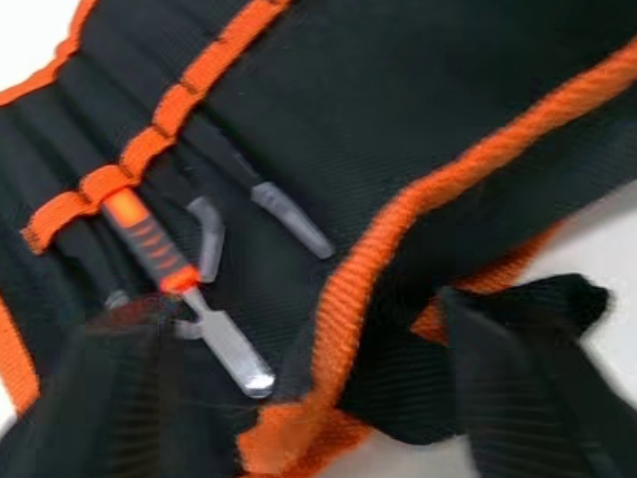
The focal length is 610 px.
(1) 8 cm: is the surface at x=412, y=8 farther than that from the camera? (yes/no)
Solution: Yes
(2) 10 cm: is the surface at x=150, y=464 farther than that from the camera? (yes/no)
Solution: No
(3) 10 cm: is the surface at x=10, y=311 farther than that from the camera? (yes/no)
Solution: Yes
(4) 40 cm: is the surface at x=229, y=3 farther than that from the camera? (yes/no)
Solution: No
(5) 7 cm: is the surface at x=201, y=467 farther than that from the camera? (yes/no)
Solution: Yes
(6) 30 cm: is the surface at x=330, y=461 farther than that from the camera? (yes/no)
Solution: No
